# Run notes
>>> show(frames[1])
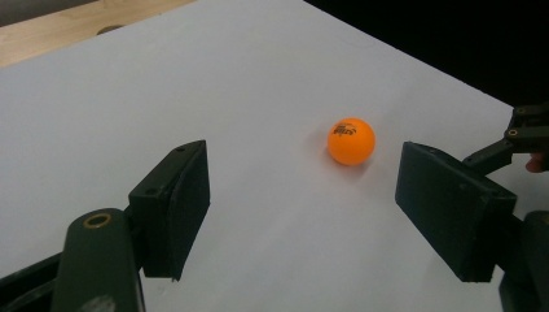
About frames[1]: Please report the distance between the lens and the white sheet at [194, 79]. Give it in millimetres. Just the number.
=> 287
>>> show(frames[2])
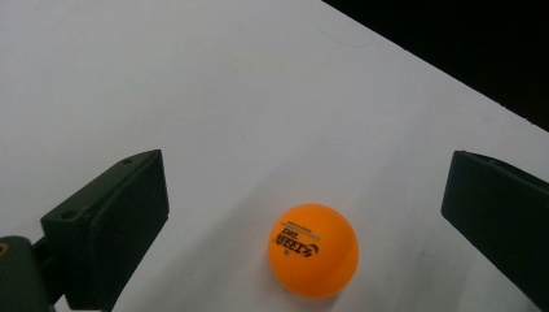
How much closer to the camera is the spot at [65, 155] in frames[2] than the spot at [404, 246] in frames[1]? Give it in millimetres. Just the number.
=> 65
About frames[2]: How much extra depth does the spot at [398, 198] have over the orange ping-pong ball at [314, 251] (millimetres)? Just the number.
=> 66
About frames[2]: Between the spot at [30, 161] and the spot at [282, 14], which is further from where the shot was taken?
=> spot at [282, 14]
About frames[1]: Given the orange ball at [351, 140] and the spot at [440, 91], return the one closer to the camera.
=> orange ball at [351, 140]
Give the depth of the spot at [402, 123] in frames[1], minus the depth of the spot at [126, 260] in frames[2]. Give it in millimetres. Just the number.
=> 231
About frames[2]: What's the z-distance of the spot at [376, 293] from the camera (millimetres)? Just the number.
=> 141
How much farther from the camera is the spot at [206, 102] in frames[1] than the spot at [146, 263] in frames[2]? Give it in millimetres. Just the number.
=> 140
